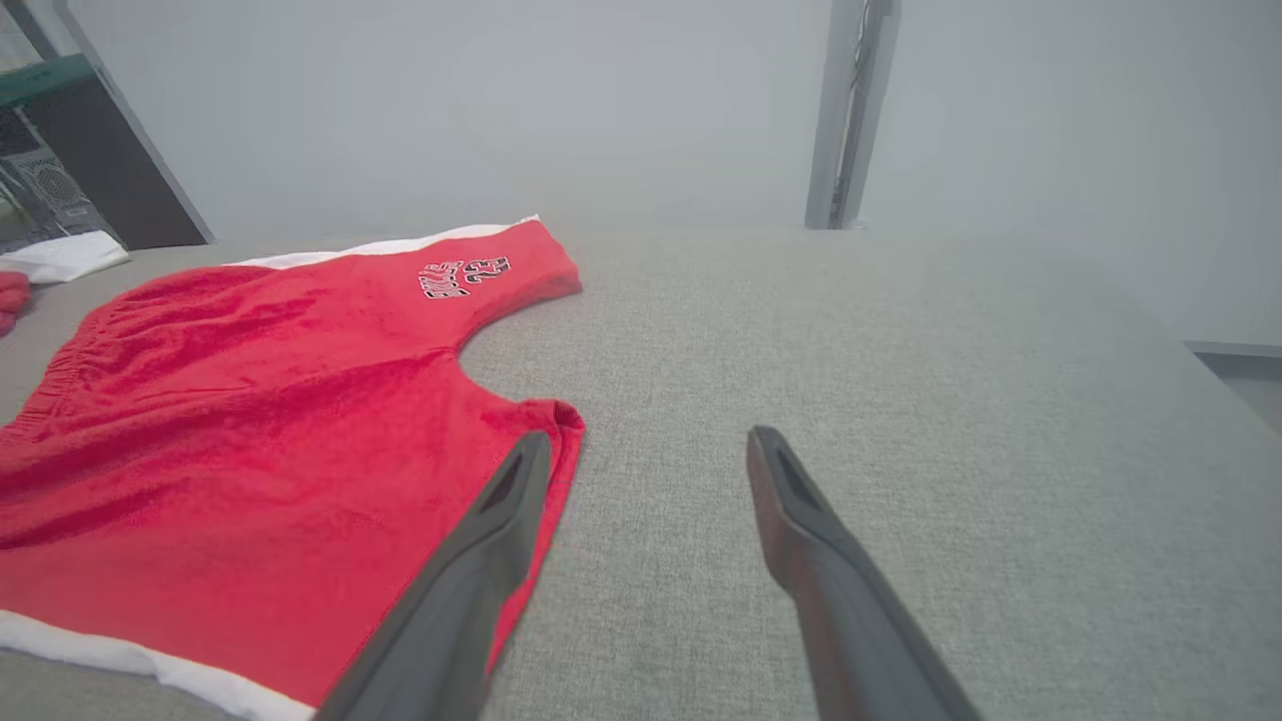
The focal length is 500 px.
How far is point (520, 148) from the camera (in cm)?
62.5
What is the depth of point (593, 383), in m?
0.247
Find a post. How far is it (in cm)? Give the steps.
Location: (842, 110)
Endpoints: (819, 110), (878, 117)
Size in the image = sqrt((878 - 819)^2 + (117 - 110)^2) = 59 px
Actual size: about 6.8 cm
Distance = focal length * actual size / size in the image = 500 * 6.8 / 59 = 57.6 cm
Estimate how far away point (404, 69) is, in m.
0.579
